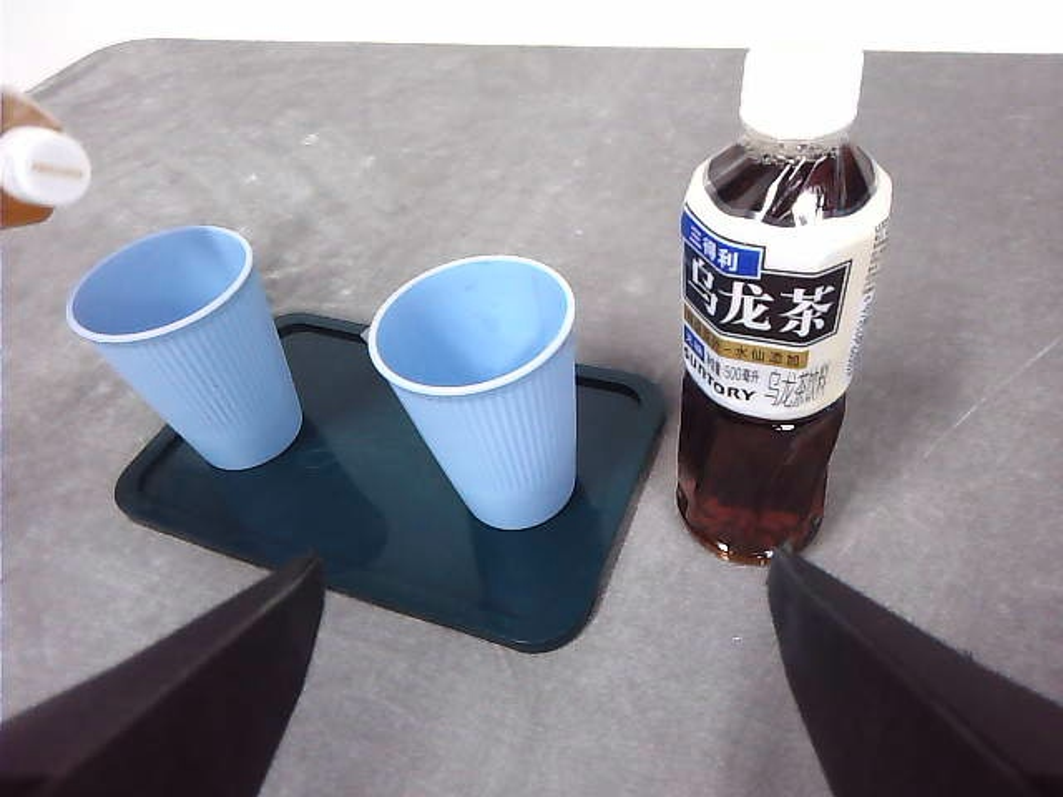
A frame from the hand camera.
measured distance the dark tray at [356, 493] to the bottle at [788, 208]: 0.253 meters.
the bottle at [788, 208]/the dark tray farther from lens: The dark tray.
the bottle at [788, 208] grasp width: 0.056 meters.
